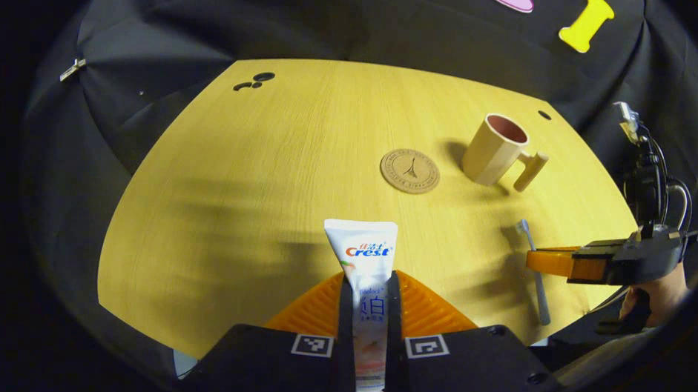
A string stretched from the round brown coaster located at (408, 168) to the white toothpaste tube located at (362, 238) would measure 26.0 cm.
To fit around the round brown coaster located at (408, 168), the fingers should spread 9.2 cm.
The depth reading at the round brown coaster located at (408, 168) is 36.4 cm.
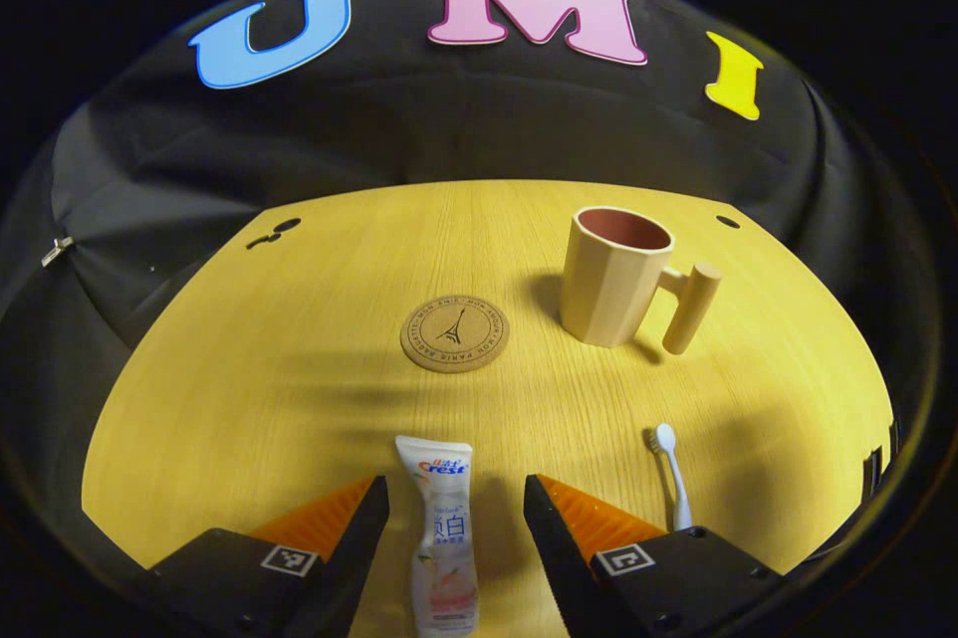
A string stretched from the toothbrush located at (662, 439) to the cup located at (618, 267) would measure 13.5 cm.
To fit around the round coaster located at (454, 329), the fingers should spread 9.1 cm.
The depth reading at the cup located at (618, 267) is 18.7 cm.
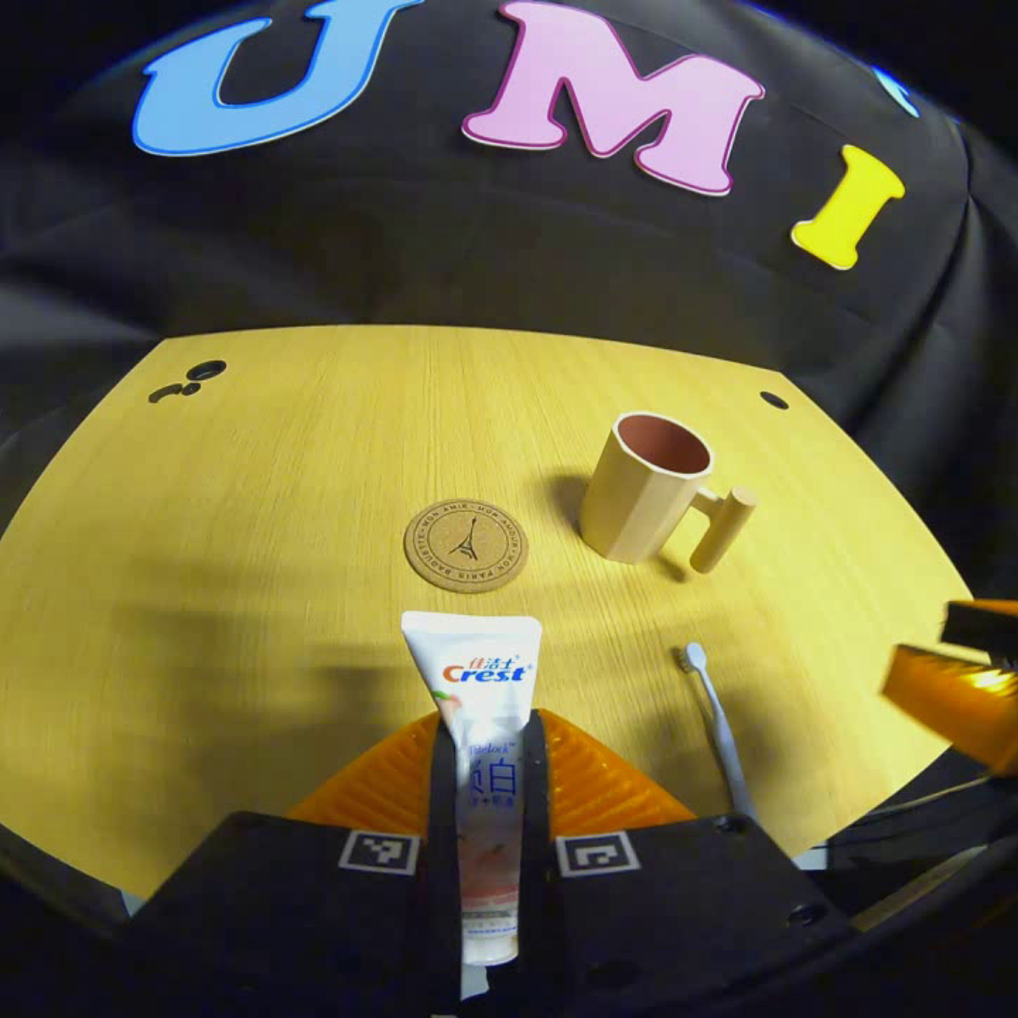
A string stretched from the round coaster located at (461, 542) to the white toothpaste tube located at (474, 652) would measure 22.5 cm.
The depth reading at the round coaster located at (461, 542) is 33.9 cm.
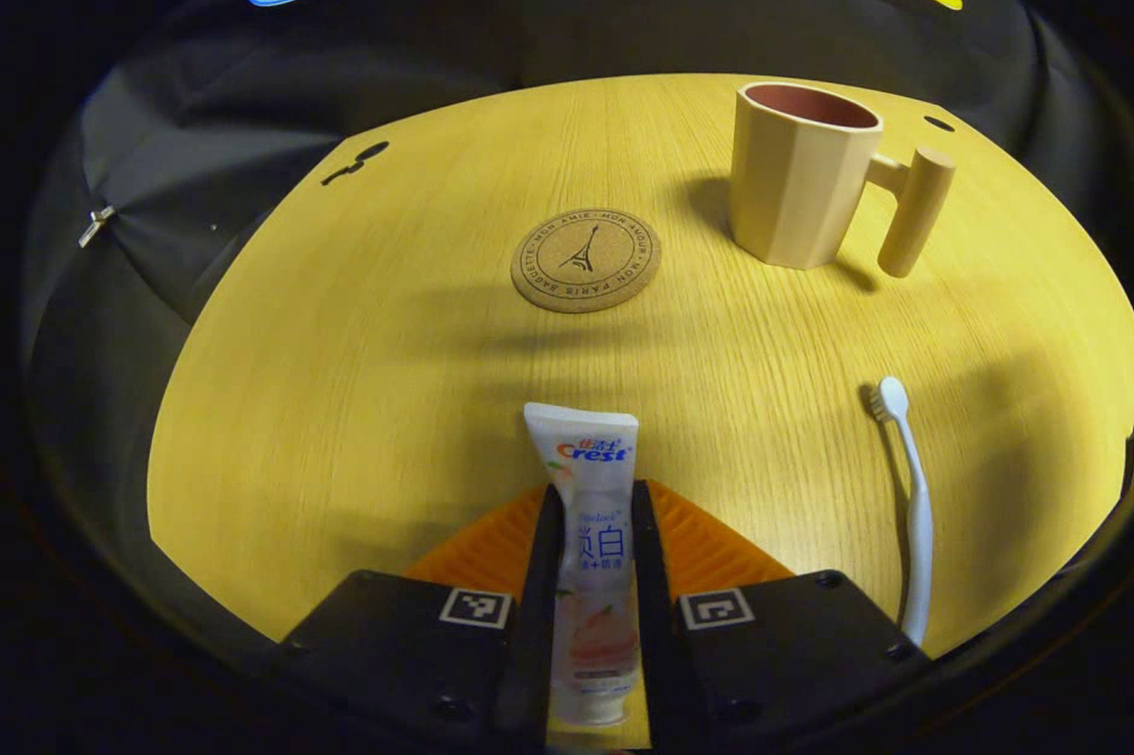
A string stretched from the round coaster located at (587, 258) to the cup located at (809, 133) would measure 15.0 cm.
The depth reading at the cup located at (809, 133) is 13.2 cm.
